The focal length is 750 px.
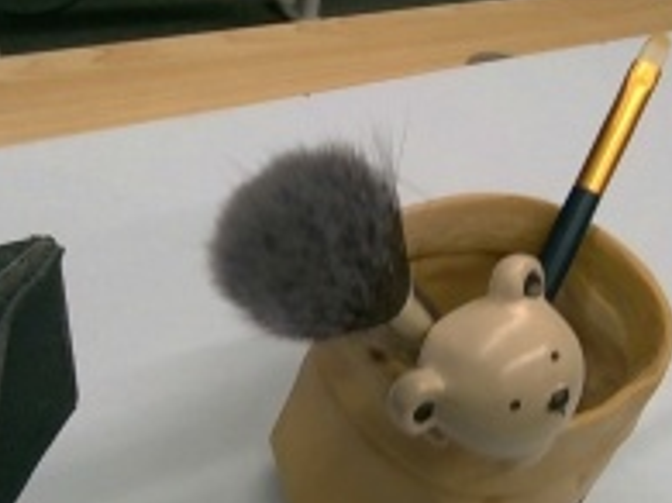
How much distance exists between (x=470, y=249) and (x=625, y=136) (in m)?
0.05

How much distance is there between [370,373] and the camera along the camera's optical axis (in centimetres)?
14.3

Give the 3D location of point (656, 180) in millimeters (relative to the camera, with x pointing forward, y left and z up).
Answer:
(343, -150, 33)

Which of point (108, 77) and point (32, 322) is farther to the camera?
point (108, 77)

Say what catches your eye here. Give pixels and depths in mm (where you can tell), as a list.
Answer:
- fluffy grey brush [308, 242]: 91 mm
- tan sack-shaped holder [460, 453]
- thin gold-and-black brush [601, 170]: 178 mm

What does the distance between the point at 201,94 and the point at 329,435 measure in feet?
0.81

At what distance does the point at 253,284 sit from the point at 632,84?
12.8 cm

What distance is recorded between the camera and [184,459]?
0.21 m

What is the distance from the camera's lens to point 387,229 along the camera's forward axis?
0.306 ft

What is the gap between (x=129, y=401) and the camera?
0.22 metres

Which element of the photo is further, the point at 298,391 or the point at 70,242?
the point at 70,242

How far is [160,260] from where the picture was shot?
0.26 meters

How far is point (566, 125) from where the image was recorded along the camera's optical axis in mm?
364

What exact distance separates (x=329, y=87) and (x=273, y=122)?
75 mm

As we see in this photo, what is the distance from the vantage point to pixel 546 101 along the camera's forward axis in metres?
0.38

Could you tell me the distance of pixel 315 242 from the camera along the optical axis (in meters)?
0.09

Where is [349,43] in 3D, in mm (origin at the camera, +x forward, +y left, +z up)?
(432, -8, 121)

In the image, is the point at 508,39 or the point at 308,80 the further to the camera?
the point at 508,39
